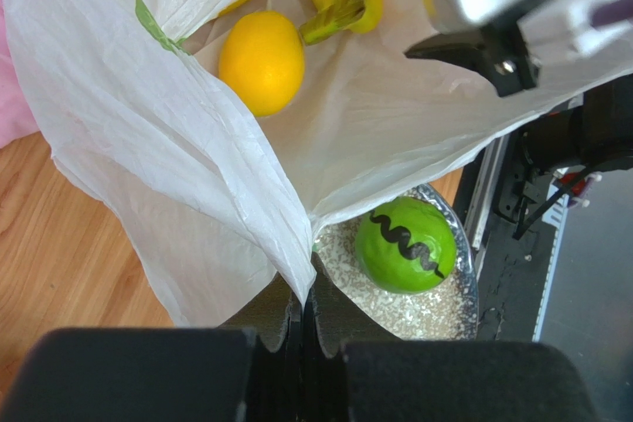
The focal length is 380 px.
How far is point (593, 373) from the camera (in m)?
0.467
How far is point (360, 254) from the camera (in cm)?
31.4
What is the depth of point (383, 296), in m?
0.360
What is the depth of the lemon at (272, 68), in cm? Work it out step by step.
Physical span ≈ 6.9 cm
Edges: (233, 27), (295, 92)
Apparent span = sqrt((295 - 233)^2 + (92 - 27)^2) = 90 px
Depth = focal length * physical span / apparent span = 380 * 6.9 / 90 = 29.1 cm
